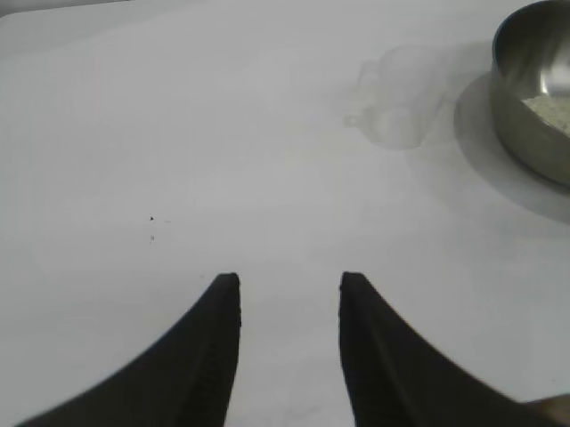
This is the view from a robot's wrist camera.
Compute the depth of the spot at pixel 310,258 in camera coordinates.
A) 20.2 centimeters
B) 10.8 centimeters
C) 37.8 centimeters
C
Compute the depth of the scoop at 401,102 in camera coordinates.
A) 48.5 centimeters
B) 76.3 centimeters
A
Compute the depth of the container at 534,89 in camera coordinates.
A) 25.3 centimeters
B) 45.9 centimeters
B
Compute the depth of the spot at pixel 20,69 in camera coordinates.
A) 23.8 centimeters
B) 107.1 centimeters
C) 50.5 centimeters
C
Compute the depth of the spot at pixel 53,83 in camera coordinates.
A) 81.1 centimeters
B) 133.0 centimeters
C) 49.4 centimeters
C
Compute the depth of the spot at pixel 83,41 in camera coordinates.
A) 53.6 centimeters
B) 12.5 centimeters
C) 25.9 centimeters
A
